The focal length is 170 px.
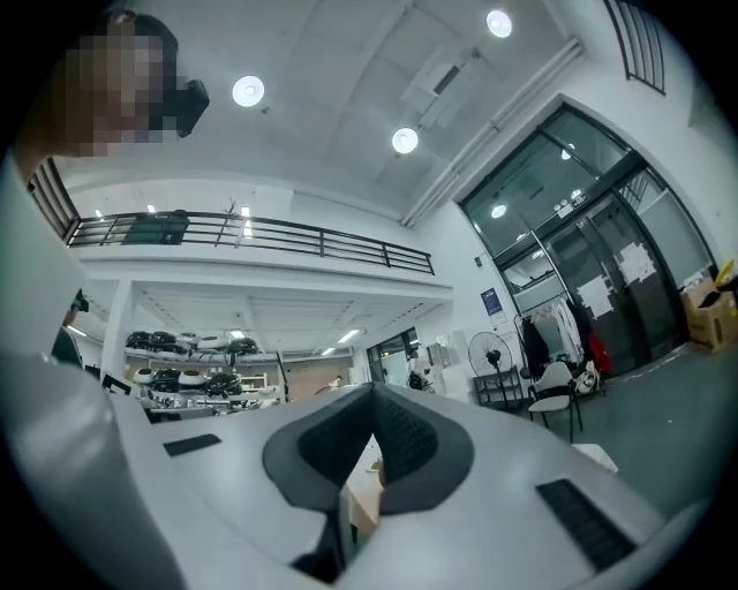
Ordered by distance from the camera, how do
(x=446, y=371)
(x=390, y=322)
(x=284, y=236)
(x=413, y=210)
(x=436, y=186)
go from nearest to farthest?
(x=284, y=236)
(x=446, y=371)
(x=436, y=186)
(x=413, y=210)
(x=390, y=322)

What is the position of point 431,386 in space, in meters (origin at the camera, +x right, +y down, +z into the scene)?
(1.216, 1.863, 3.320)

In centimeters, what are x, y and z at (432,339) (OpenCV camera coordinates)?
(152.9, 107.5, 430.2)

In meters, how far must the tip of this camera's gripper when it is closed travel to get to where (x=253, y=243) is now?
3.102

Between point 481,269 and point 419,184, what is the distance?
3.379m

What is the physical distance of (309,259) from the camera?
7.798ft

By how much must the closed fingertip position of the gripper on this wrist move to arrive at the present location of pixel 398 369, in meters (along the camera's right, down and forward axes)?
(0.874, 2.469, 5.733)

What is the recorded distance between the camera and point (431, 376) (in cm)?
348.3

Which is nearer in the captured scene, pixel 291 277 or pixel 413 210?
pixel 291 277

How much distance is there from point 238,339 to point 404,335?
15.985 ft

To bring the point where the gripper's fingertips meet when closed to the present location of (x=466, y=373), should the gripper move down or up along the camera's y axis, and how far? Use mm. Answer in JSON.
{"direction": "down", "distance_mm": 1429}

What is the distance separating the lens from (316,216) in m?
3.465

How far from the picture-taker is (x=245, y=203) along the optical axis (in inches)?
163.11

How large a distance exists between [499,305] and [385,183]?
4.506m

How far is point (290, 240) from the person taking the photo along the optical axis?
103.54 inches

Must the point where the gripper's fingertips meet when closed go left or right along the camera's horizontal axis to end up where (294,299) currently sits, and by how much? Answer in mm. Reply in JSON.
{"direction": "left", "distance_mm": 1415}

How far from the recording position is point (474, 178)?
133.82 inches

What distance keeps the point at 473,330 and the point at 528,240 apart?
2.161 meters

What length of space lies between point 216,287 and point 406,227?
4.800 m

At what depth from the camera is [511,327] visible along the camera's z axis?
269.4cm

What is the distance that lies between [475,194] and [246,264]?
5151mm

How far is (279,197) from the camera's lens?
351.8 centimetres

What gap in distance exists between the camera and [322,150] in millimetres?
3525

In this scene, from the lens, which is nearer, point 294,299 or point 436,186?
point 294,299

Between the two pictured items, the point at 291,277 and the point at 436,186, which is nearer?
the point at 291,277

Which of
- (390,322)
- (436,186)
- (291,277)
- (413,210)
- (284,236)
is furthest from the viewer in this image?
(390,322)

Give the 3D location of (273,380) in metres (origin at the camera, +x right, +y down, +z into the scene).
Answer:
(-3.821, 3.182, 5.759)
